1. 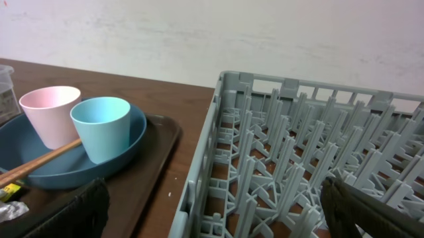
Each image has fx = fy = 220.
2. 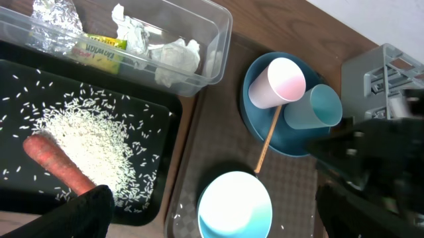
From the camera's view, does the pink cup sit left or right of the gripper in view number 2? right
